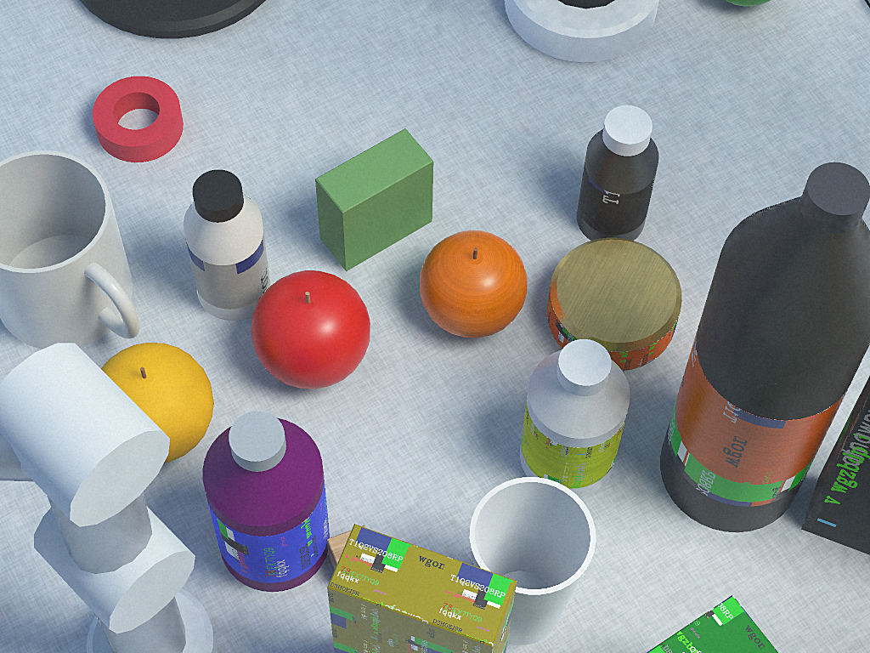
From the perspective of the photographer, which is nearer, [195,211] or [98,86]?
[195,211]

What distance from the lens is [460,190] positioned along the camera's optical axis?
1.174 metres

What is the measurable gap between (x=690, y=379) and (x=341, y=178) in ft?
0.887

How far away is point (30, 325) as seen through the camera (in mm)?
1082

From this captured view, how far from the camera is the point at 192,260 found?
107.7 centimetres

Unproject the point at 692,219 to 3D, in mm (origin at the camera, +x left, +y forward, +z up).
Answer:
(-175, 1165, 73)

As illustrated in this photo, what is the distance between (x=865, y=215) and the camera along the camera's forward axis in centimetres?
116.9

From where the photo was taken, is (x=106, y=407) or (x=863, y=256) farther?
(x=863, y=256)

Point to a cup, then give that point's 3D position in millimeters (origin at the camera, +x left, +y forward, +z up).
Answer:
[533, 549], at (-58, 1009, -132)

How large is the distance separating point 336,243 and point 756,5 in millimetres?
365

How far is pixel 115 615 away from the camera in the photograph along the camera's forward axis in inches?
32.85

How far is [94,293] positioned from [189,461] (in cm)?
12.0

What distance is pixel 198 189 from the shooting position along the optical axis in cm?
103.1

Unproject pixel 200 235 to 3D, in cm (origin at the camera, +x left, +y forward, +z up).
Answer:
(14.4, 104.6, 5.6)

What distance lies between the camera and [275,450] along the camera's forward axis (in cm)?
91.5

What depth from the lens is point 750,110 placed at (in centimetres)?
121.1

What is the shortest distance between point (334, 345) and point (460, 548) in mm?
146

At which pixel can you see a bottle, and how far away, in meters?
[618,176], 1.086 meters

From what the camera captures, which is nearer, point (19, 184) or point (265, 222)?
point (19, 184)
